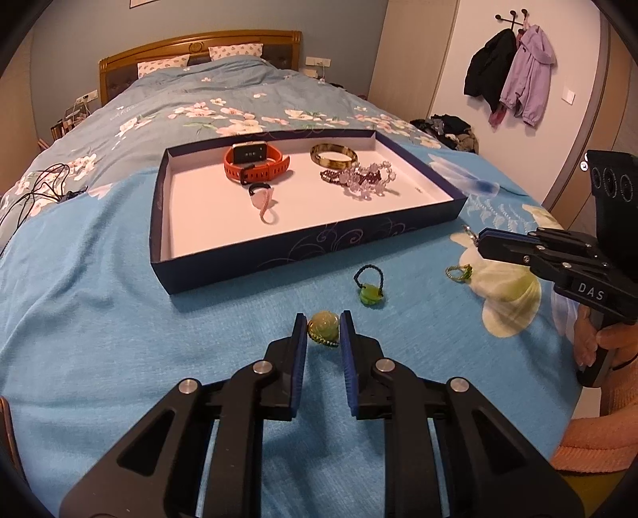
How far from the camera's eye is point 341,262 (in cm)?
18.5

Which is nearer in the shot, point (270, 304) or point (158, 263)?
point (158, 263)

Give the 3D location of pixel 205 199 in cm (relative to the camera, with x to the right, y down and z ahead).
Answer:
(-11.2, -5.5, 21.3)

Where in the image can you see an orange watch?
[255, 163]

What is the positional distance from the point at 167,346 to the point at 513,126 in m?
1.868

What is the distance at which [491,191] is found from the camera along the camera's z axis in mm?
341

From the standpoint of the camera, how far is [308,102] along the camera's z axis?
0.889 m

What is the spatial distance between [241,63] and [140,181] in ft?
5.736

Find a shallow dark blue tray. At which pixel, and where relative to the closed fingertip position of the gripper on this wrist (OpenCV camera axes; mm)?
[302,245], offset (-13, -42, 37)

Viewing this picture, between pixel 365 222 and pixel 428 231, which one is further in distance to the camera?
pixel 428 231

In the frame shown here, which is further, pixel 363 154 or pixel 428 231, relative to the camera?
pixel 363 154

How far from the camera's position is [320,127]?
24.98 inches

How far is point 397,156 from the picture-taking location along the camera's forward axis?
1.037 feet

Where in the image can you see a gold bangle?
(333, 156)

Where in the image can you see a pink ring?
(264, 203)

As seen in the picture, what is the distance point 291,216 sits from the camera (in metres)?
0.213

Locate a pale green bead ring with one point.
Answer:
(323, 325)

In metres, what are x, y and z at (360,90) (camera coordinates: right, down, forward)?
(0.421, -1.821, 2.216)

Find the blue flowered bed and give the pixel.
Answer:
[99,338]

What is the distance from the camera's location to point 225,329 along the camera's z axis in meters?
0.135

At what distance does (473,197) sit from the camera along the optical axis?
0.310 meters

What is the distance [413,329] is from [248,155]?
247 mm

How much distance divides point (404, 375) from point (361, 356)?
19 mm
